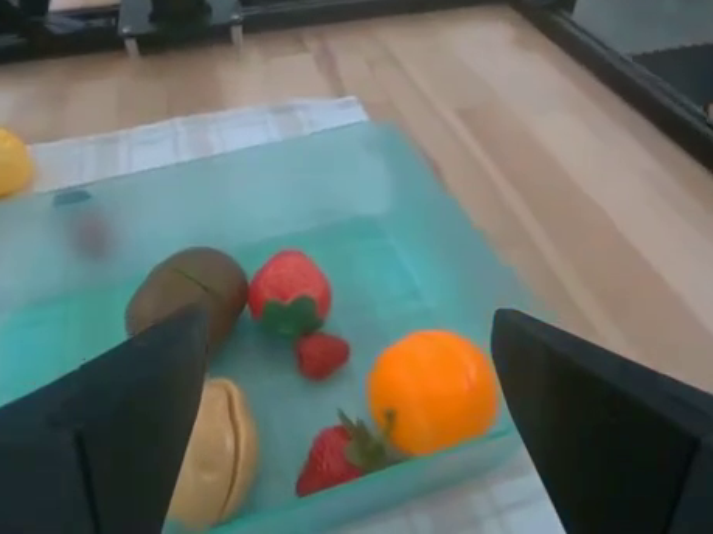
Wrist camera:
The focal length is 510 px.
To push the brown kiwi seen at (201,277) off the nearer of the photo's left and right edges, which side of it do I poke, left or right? right
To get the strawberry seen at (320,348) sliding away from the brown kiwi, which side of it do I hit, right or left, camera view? left
